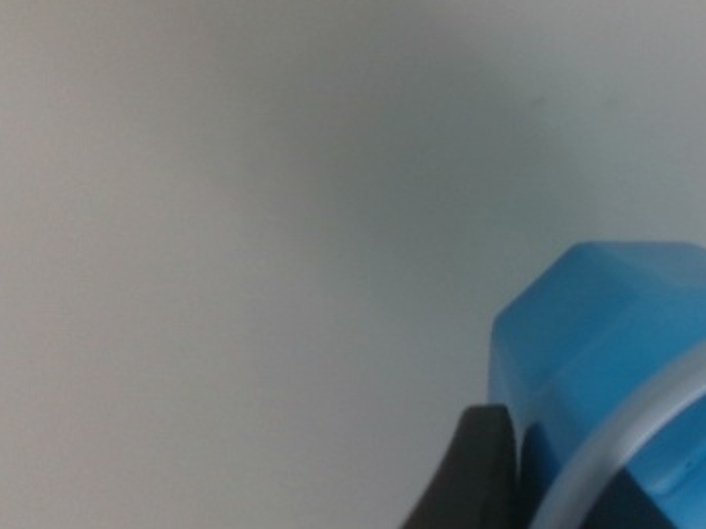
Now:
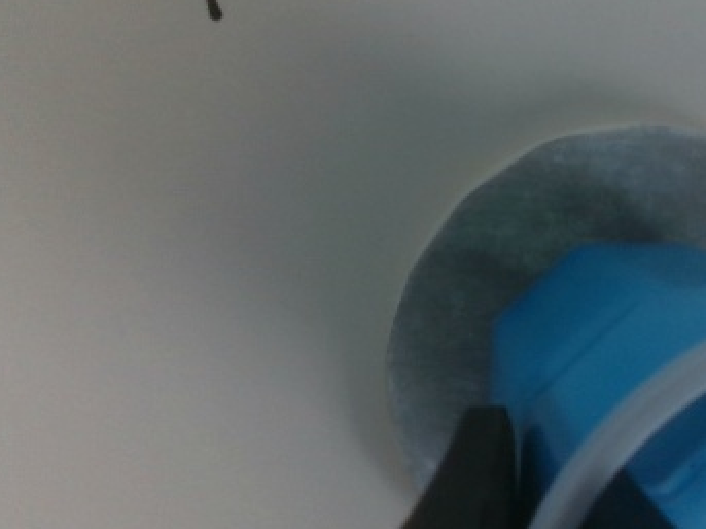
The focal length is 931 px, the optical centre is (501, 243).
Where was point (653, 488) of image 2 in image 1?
on the gripper
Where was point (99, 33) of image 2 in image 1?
out of view
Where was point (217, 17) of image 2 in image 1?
out of view
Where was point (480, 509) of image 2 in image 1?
on the gripper
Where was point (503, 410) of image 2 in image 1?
on the gripper
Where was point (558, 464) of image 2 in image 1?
on the gripper
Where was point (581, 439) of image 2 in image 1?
on the gripper
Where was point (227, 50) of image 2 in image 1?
out of view
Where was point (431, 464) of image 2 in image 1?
on the gripper
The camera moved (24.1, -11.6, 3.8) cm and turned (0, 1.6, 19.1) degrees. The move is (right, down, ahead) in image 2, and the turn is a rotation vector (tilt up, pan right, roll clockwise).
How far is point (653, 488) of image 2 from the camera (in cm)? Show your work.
In image 1: it moves with the camera, so can't triangulate
Depth ≈ 9.3 cm
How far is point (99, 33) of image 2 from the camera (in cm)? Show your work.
In image 1: out of view, so can't triangulate
Depth ≈ 15.7 cm
